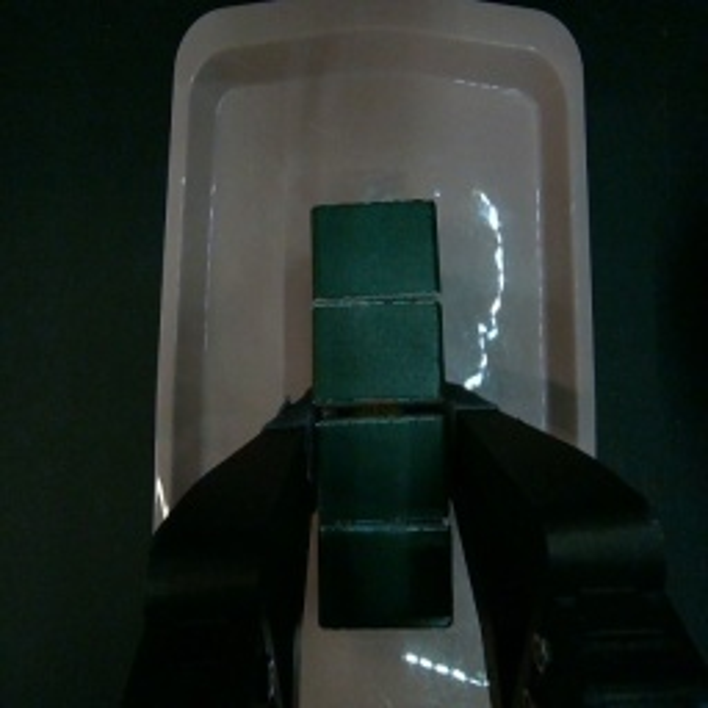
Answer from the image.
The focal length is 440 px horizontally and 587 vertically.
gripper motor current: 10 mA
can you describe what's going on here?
two black gripper fingers are on either side of a row of dark green blocks. beneath them is a pale, pinkish tray with shiny reflections, sitting on a dark surface. the lighting is pretty dim.
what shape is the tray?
a rectangle with rounded corners
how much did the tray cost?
i can't tell what the tray cost from a photo.
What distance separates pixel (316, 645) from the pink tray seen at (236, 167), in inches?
5
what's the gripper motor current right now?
the gripper motor current is 10 mA.
